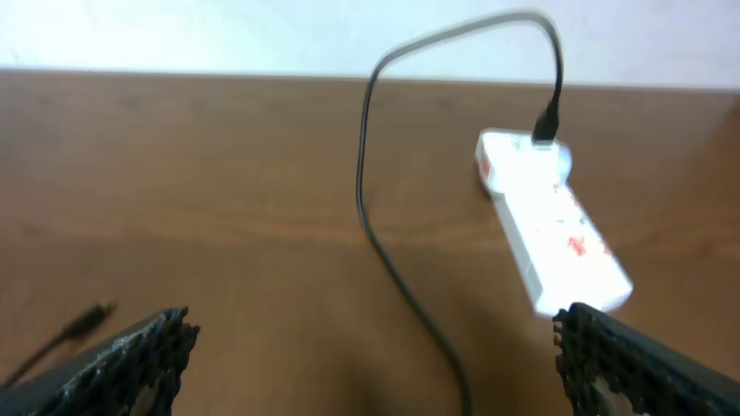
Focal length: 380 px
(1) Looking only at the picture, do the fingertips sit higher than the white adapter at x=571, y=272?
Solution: no
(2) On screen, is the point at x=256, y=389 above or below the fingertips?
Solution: below
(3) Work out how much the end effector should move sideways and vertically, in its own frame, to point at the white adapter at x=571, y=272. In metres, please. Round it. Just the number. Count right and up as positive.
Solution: [0.13, -0.07]
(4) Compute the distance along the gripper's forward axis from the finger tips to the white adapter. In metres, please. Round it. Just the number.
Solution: 0.13
